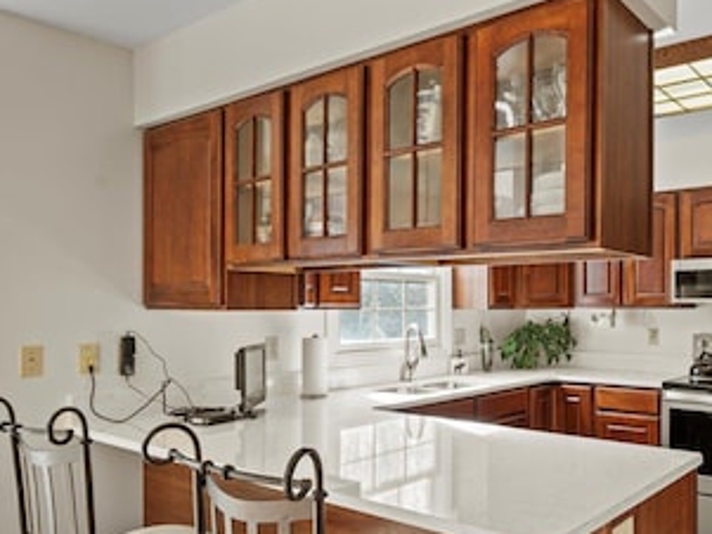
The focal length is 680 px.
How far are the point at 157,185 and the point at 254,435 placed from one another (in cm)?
122

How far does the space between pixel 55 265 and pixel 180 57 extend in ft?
3.06

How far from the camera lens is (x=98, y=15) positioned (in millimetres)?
2824

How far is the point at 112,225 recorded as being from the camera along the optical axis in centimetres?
307

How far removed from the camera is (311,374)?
340 cm

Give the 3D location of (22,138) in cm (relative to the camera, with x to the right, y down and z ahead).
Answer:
(-117, -46, 286)

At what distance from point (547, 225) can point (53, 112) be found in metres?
2.10

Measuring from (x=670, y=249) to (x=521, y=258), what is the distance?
263 centimetres

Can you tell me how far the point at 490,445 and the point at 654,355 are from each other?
2936 millimetres

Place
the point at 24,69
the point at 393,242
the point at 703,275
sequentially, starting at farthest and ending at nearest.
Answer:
1. the point at 703,275
2. the point at 24,69
3. the point at 393,242

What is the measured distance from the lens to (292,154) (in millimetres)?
2499

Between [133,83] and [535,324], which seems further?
[535,324]

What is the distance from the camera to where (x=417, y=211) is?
6.67 ft

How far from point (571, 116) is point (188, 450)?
1.67 m

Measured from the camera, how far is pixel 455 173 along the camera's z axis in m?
1.89

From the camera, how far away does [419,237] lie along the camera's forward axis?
201 centimetres

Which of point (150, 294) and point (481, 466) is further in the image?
point (150, 294)

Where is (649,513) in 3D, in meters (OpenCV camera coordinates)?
(0.75, 0.64, 1.60)

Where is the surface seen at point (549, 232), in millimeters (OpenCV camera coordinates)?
(488, -86, 1634)

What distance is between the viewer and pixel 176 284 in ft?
9.77

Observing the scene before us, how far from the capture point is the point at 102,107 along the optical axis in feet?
10.1

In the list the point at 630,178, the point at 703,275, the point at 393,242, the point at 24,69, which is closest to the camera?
the point at 630,178
